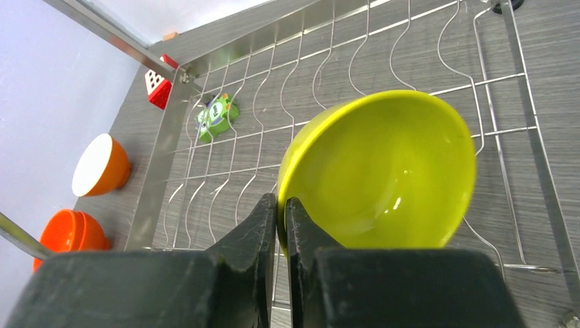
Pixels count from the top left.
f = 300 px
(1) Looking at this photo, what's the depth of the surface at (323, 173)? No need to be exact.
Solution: 7 inches
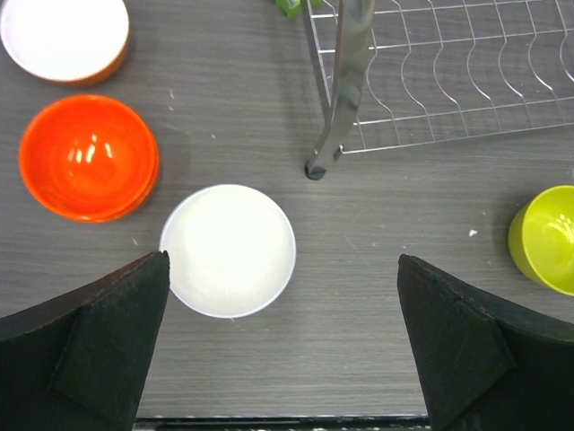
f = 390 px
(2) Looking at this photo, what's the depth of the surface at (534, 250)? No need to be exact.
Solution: 17 inches
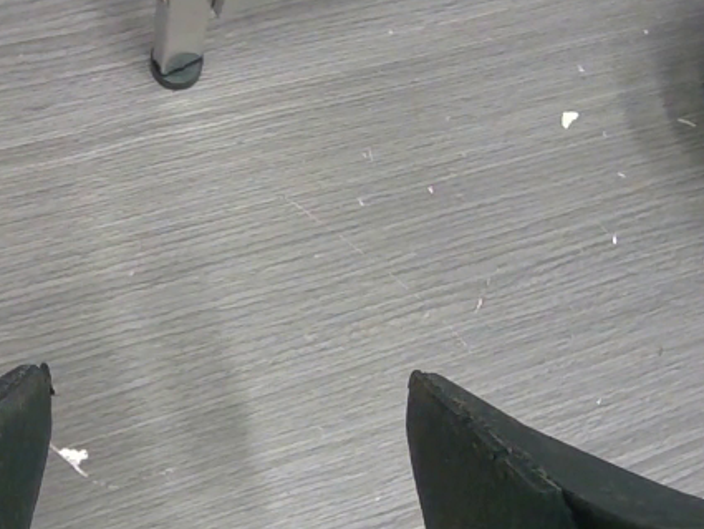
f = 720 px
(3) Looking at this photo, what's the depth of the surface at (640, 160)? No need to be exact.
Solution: 15 inches
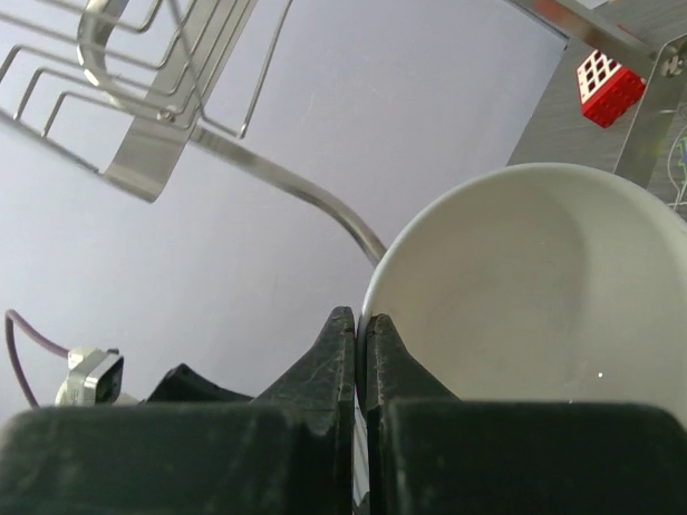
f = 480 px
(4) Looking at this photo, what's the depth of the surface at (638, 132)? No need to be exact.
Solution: 13 inches
